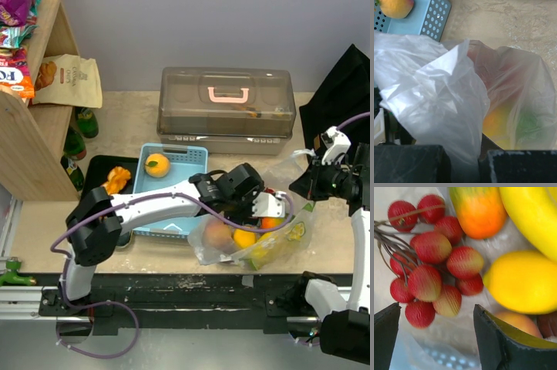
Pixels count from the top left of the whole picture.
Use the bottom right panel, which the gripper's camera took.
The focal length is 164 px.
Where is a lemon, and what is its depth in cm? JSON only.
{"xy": [529, 282], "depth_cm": 15.9}
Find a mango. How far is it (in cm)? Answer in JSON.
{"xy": [477, 210], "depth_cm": 16.4}
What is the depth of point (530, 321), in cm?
17.8
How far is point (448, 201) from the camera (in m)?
0.222
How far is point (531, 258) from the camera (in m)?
0.160
